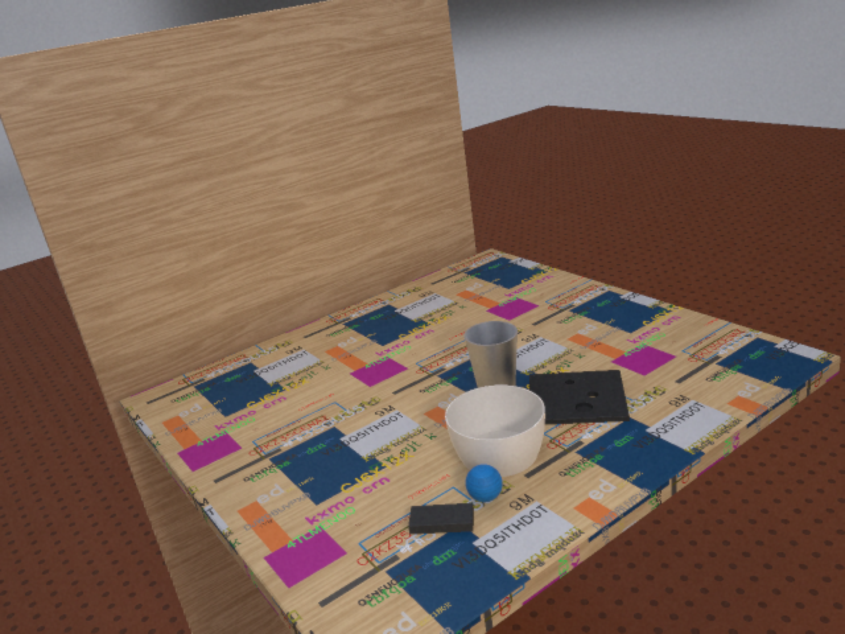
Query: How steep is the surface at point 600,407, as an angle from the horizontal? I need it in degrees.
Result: 1
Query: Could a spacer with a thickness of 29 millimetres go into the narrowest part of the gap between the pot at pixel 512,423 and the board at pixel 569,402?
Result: No
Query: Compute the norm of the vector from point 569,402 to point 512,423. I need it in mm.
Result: 91
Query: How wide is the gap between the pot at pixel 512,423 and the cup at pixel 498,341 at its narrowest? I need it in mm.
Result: 58
